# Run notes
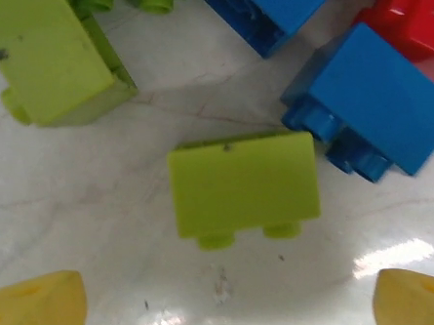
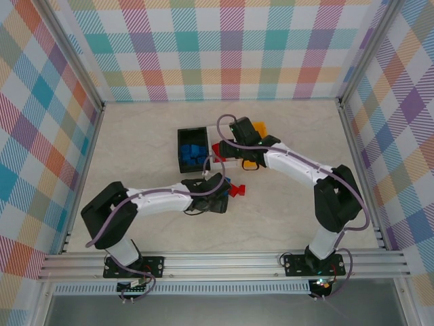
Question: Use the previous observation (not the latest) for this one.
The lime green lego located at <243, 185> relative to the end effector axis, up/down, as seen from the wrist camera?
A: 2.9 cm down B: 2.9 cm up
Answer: B

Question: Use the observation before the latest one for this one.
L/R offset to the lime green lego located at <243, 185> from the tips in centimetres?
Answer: 0.3 cm to the right

